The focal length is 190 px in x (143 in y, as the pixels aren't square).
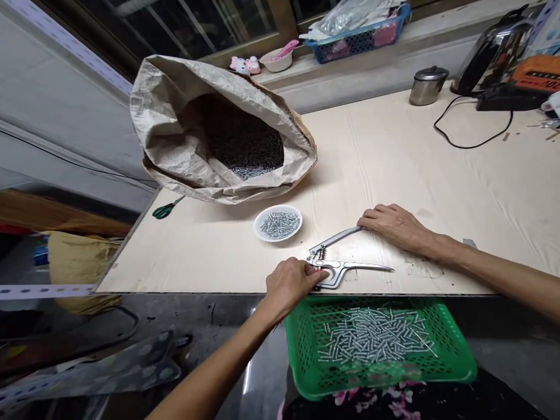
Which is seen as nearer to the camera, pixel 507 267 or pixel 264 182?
pixel 507 267

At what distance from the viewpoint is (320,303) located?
40.6 cm

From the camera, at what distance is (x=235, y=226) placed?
20.77 inches

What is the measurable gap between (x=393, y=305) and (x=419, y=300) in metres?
0.051

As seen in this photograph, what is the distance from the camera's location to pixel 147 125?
1.149 ft

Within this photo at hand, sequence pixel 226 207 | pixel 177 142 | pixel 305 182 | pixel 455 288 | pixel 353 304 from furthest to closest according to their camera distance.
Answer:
pixel 226 207, pixel 305 182, pixel 177 142, pixel 353 304, pixel 455 288

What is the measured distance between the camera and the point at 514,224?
0.884 feet

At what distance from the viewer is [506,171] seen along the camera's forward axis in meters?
0.318

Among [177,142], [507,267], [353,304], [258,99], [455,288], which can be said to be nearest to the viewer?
[507,267]

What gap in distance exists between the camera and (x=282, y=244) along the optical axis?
425mm

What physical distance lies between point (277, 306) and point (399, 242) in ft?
0.732

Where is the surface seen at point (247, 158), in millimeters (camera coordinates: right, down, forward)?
(-90, -200, 553)

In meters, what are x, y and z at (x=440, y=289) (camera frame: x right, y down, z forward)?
(0.255, 0.171, 0.267)

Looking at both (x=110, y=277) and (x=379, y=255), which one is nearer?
(x=379, y=255)

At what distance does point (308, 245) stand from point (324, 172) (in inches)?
10.62

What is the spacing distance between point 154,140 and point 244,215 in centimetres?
28.0

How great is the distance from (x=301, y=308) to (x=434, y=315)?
25.1 cm

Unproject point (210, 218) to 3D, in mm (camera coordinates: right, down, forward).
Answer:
(-195, 31, 579)

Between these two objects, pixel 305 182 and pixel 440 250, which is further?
pixel 305 182

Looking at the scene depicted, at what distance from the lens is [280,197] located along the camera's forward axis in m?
0.509

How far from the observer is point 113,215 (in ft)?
4.537

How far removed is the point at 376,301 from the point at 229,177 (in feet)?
1.683

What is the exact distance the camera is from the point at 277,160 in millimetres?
542
